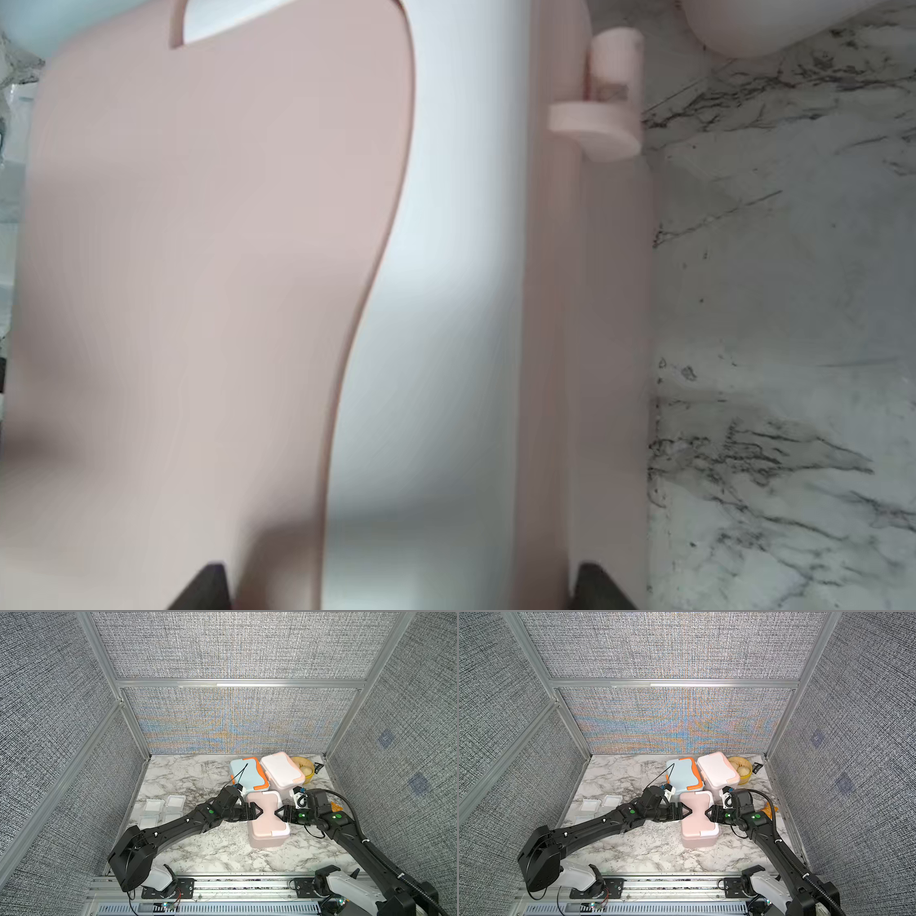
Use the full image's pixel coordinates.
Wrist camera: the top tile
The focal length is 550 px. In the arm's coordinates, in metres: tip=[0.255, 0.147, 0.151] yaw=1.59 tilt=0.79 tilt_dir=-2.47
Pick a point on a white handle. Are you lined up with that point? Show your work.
White handle: at (427, 323)
Spot straight below the gripper: (407, 602)
Error right in the image ≈ 0.010 m
Error up in the image ≈ 0.045 m
Image right, in the arm's axes = (cos(yaw), sin(yaw)) = (cos(1.59), sin(1.59)) = (-0.019, 1.000)
Image up, in the arm's axes = (-sin(yaw), cos(yaw)) = (-1.000, -0.019)
Move = error right × image right + error up × image up = 0.010 × (-0.019, 1.000) + 0.045 × (-1.000, -0.019) = (-0.045, 0.009) m
New position = tip + move = (0.255, 0.147) + (-0.045, 0.009) = (0.210, 0.156) m
Distance to move = √((-0.045)² + 0.009²) = 0.046 m
Lined up (within 0.02 m)? 0.046 ≥ 0.02, so no
